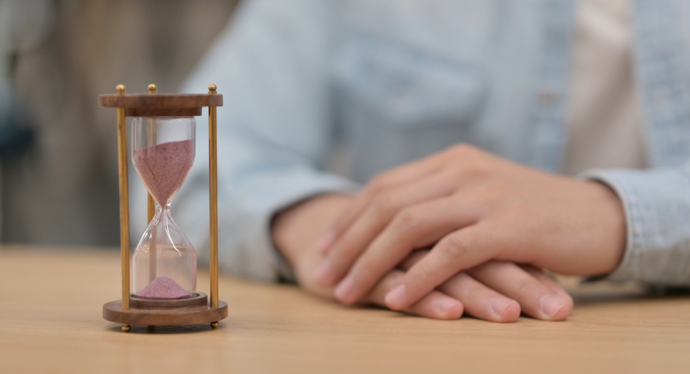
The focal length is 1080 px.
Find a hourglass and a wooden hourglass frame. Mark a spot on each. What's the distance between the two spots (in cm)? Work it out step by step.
Hourglass: pixel (163, 235), depth ~ 51.7 cm
Wooden hourglass frame: pixel (199, 300), depth ~ 51.1 cm
Gap across the image ~ 3.5 cm
Depth gap = 51.7 - 51.1 = 0.6 cm
Straight-line distance = sqrt(gap across the image**2 + depth gap**2) = sqrt(3.5**2 + 0.6**2) = 3.6 cm
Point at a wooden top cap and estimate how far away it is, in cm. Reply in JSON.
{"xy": [160, 103], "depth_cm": 48.6}
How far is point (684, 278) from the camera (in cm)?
61.4
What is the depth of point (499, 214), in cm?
56.0
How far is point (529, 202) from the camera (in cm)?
57.1
